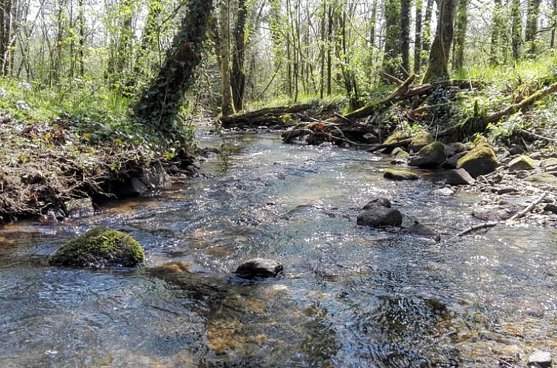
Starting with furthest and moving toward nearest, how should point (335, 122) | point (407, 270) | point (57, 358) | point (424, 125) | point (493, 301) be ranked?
1. point (335, 122)
2. point (424, 125)
3. point (407, 270)
4. point (493, 301)
5. point (57, 358)

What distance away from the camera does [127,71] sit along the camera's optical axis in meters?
11.1

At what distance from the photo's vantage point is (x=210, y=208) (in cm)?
702

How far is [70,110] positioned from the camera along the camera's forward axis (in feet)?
26.2

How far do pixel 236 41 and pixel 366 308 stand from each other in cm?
2368

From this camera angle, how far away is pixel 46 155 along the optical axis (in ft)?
20.3

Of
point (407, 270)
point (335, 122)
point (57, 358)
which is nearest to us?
point (57, 358)

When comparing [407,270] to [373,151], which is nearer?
[407,270]

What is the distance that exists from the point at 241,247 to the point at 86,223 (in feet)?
8.00

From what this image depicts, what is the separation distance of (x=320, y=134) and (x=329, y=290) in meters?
12.0

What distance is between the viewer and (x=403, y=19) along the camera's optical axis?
1983cm

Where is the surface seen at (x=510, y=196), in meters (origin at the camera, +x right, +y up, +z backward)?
(3.91, -0.22, -7.11)

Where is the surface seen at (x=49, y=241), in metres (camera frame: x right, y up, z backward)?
(-2.82, -0.70, -5.18)

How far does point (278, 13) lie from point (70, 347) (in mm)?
29426

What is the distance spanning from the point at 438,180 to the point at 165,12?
8.33 m

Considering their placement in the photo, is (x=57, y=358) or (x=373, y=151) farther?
(x=373, y=151)

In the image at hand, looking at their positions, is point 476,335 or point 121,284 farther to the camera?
point 121,284

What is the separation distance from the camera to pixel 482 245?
5055 mm

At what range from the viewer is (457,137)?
12.0 meters

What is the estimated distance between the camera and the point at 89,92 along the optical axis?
10.2m

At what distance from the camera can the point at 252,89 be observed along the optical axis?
4516 centimetres

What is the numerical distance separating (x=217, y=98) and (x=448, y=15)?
80.8 feet

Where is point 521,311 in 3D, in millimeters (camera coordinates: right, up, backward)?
(2020, -1058, -3496)
